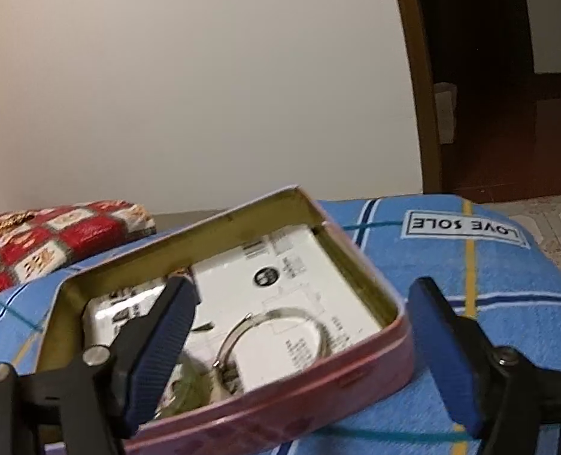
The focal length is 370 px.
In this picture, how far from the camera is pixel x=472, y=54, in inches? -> ~86.6 inches
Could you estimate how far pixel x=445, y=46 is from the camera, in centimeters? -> ~222.5 centimeters
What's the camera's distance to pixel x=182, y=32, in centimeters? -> ~115.1 centimeters
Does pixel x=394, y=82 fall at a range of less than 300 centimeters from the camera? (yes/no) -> yes
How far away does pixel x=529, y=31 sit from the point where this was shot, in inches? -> ~77.7 inches
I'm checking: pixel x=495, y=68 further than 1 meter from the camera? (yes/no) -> yes
